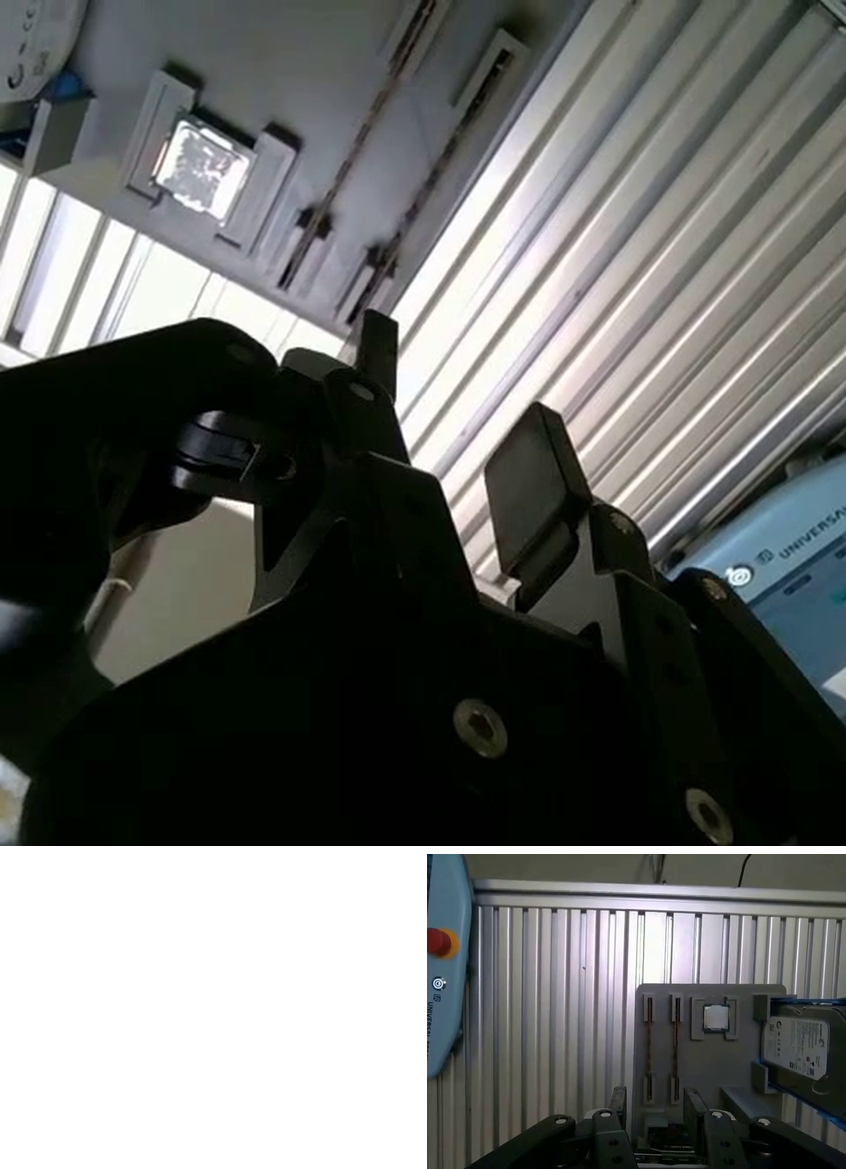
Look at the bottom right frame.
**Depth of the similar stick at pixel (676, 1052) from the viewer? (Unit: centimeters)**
Roughly 35.3 cm.

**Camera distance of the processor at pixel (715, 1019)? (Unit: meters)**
0.344 m, roughly.

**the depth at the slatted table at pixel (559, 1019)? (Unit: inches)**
The slatted table at pixel (559, 1019) sits about 14.1 in away.

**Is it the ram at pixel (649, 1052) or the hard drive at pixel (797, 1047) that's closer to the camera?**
The hard drive, by the look of it.

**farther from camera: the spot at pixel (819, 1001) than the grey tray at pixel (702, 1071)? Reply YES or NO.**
NO

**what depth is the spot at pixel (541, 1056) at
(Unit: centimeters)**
Roughly 36.1 cm from the viewpoint.

